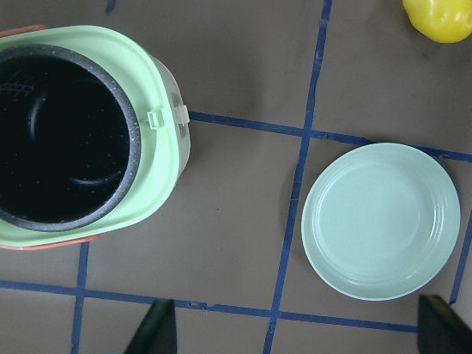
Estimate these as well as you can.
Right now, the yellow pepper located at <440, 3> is 16 inches from the gripper tips.
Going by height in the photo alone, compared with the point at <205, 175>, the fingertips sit lower.
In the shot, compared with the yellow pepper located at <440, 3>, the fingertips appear lower.
